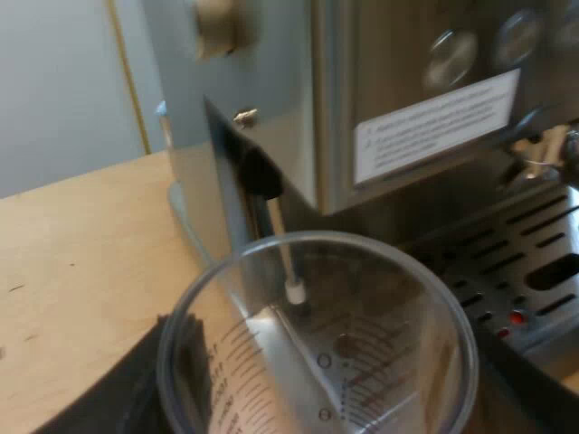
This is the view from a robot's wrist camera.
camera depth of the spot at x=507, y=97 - 204mm
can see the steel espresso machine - yes
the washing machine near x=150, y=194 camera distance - not in the image
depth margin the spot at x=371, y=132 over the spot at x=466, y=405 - 89mm
